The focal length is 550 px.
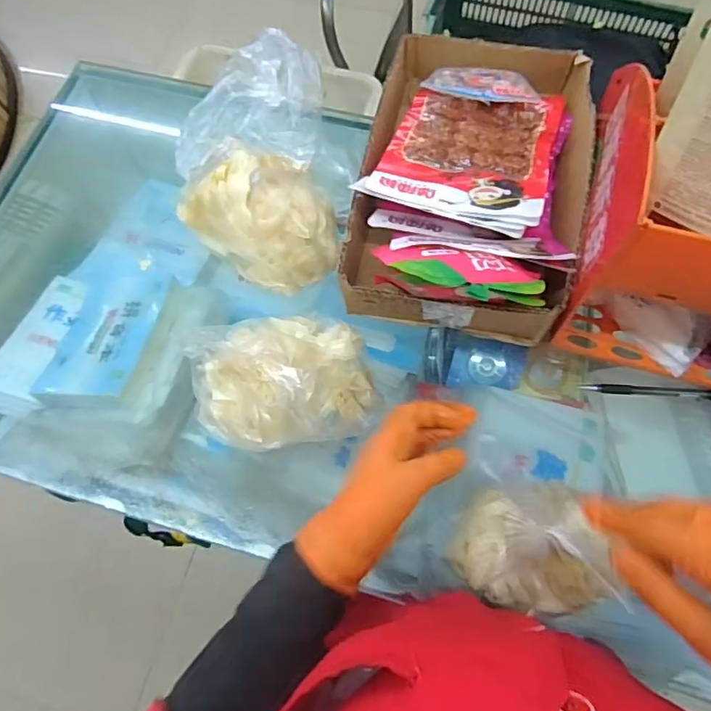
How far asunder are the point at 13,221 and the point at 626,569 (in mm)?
1129

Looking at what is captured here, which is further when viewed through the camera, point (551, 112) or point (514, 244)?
point (551, 112)

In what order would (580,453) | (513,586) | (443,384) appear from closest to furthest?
(513,586)
(580,453)
(443,384)

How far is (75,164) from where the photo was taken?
3.410 feet

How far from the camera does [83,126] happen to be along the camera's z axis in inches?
37.98

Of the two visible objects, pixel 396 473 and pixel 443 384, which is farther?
pixel 443 384

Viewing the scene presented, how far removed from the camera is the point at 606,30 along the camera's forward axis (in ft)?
3.90

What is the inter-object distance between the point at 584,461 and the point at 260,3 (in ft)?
8.10

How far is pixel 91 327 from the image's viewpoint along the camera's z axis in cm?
73.1

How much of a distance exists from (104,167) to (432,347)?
0.75 m

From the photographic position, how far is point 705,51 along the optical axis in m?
0.34

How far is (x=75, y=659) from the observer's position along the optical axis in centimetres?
162.2

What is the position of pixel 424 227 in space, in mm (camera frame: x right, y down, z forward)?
(73, -135, 573)

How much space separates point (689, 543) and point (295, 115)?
60.8 cm

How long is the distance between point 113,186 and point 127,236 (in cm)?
22.0

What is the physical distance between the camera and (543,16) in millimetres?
1215

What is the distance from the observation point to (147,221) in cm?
90.2

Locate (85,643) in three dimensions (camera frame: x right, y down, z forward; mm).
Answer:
(-789, 838, 1653)

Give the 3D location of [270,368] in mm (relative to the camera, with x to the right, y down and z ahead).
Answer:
(-73, 11, 478)

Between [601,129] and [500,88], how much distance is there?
12.0cm

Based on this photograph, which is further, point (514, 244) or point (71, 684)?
point (71, 684)

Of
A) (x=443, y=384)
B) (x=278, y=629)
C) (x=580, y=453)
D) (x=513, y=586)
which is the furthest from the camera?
(x=443, y=384)

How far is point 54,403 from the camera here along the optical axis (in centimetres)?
68.7
